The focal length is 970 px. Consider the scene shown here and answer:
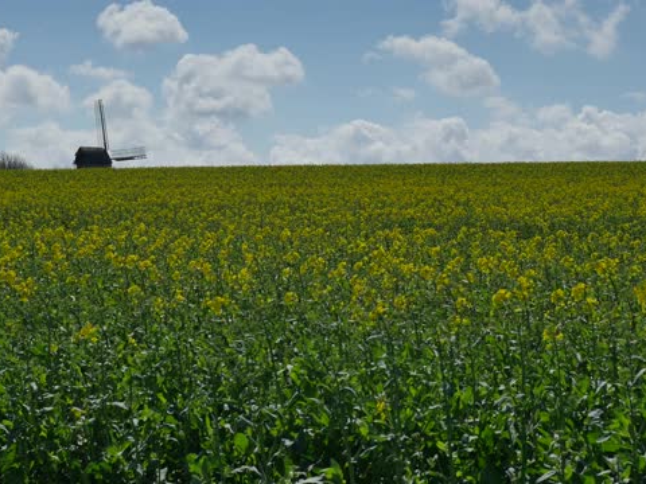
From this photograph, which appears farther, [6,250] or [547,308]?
[6,250]

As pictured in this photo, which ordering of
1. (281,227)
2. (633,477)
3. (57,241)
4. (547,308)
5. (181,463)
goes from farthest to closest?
(281,227) → (57,241) → (547,308) → (181,463) → (633,477)

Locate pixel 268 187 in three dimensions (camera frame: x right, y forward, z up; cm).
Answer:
(-236, 4207, 236)

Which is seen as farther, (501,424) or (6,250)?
(6,250)

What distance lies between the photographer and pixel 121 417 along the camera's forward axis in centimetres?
666

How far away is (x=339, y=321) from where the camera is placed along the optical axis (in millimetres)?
8692

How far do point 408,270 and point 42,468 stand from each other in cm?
538

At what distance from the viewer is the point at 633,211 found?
92.2 ft

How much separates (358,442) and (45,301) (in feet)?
18.6

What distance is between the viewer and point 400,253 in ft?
55.9

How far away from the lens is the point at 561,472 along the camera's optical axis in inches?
200

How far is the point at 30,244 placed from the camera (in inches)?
831

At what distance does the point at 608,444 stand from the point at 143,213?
26.8 m

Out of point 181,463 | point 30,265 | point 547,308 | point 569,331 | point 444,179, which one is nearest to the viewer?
point 181,463

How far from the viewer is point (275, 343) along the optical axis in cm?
816

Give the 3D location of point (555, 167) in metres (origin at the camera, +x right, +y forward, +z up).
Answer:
(12.08, 51.29, 3.89)

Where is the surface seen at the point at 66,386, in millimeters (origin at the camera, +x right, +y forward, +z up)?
(-1908, 7189, -1077)

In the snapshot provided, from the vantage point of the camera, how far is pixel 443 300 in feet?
36.1

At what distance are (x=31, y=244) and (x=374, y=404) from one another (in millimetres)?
16387

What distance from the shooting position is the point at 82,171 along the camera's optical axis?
53866 mm

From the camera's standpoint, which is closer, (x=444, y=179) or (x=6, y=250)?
(x=6, y=250)

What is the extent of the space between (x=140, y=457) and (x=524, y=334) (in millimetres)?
3834

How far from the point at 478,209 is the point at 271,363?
22112mm
